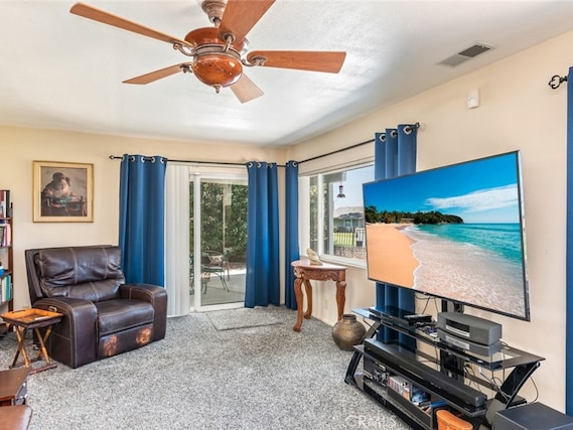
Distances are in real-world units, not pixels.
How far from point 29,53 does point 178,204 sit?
269 cm

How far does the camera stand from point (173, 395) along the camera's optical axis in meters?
2.65

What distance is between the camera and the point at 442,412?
2.03 m

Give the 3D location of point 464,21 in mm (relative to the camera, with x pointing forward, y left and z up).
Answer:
(1905, -949, 1031)

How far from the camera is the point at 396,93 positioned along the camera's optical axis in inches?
118

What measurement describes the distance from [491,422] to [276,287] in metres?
3.61

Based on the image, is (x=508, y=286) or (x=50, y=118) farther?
(x=50, y=118)

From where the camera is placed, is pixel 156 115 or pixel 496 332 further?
pixel 156 115

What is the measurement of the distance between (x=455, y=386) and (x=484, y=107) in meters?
1.83

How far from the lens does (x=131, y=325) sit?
3.47 meters

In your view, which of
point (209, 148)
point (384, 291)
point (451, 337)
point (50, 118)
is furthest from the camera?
point (209, 148)

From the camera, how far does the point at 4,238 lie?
3.76m

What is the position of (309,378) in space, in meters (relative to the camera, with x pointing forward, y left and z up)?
(2.94, -0.19, -1.35)

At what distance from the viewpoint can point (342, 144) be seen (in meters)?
4.10

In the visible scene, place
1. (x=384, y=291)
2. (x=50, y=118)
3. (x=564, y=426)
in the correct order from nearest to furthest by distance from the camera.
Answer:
1. (x=564, y=426)
2. (x=384, y=291)
3. (x=50, y=118)

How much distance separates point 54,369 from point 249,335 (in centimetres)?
184

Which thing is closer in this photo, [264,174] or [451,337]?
[451,337]

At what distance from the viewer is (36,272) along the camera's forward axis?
11.7 feet

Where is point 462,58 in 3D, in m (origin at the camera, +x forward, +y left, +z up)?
(2.37, -1.17, 1.04)

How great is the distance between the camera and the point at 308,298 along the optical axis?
4.60 metres

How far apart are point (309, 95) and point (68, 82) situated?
1906 mm

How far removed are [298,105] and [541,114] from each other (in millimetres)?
1890

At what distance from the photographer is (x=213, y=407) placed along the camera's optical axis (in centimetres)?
249
